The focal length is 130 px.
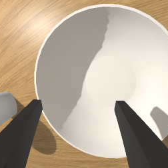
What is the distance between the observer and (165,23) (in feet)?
0.408

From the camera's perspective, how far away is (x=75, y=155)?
225 millimetres

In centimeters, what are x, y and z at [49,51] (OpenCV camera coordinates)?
(-4.3, -4.0, 14.6)

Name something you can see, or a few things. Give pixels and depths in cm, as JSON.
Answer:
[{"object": "bowl", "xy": [107, 72], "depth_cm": 16.4}]

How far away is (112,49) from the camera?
0.153m

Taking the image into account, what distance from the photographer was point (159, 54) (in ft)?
0.377

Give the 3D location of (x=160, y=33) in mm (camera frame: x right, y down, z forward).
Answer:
(71, -46, 95)

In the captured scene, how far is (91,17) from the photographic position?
4.78 inches

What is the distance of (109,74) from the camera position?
0.164m

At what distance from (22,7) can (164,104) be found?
284 mm

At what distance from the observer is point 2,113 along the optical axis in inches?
8.47

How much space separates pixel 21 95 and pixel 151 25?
10.15 inches

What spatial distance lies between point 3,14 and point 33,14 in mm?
105

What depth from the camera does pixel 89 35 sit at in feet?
0.477

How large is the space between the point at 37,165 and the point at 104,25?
37.4 centimetres
